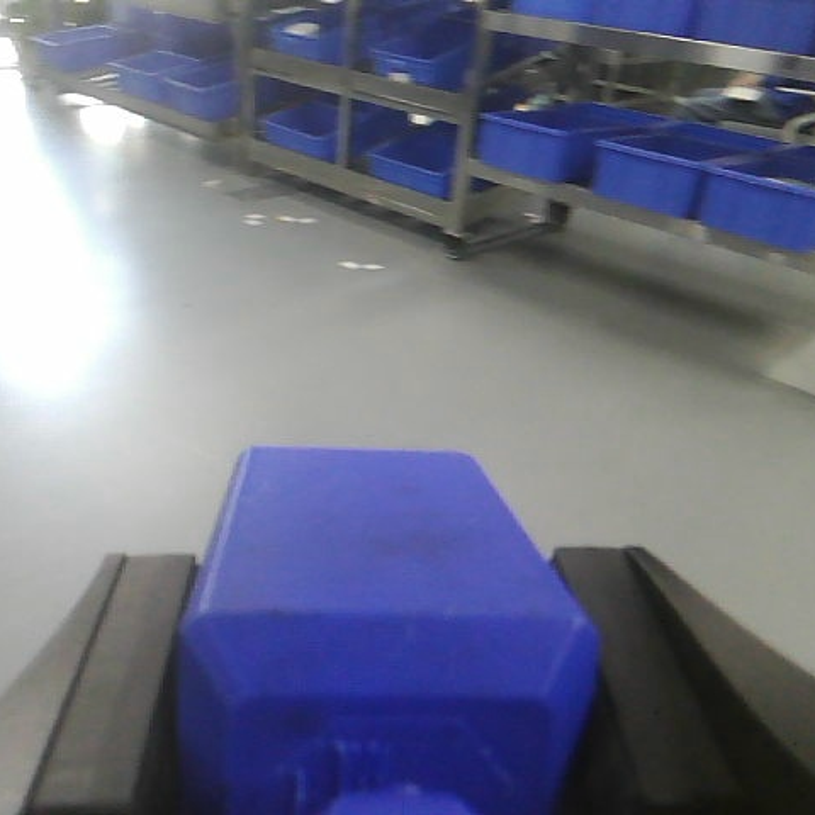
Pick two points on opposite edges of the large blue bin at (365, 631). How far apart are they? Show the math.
Real size: about 4.3 cm
Opposite edges: (179, 631), (595, 631)
Size in the image = 595 - 179 = 416 px
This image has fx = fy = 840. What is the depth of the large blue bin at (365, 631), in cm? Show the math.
Depth = focal length * real size / size in the image = 840 * 4.3 / 416 = 8.7 cm
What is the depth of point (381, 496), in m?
0.114
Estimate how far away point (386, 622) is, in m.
0.085
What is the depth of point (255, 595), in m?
0.088
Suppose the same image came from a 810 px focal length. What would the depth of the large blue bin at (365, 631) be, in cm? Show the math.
Depth = focal length * real size / size in the image = 810 * 4.3 / 416 = 8.4 cm
